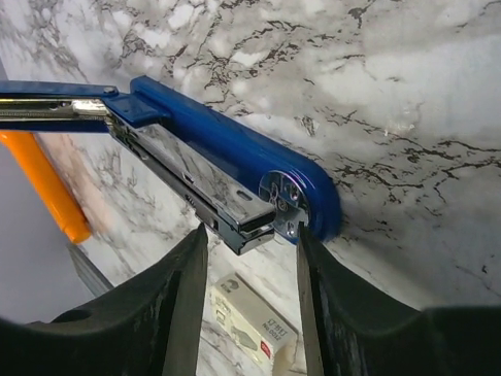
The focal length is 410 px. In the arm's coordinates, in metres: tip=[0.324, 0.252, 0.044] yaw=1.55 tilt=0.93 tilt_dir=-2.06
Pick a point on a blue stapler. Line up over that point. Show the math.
Blue stapler: pixel (251, 189)
Spot straight below the gripper: (252, 238)
Gap right in the image ≈ -0.025 m
Gap up in the image ≈ 0.003 m
Image right, in the arm's axes = (cos(yaw), sin(yaw)) = (cos(1.55), sin(1.55)) = (0.021, 1.000)
Image up, in the arm's axes = (-sin(yaw), cos(yaw)) = (-1.000, 0.021)
Move = gap right · image right + gap up · image up = -0.025 · (0.021, 1.000) + 0.003 · (-1.000, 0.021) = (-0.004, -0.025) m
New position = tip + move = (0.324, 0.252) + (-0.004, -0.025) = (0.320, 0.227) m
Length of the move = √((-0.004)² + (-0.025)²) = 0.025 m
Lined up before moving (within 0.02 m)? 0.025 ≥ 0.02, so no
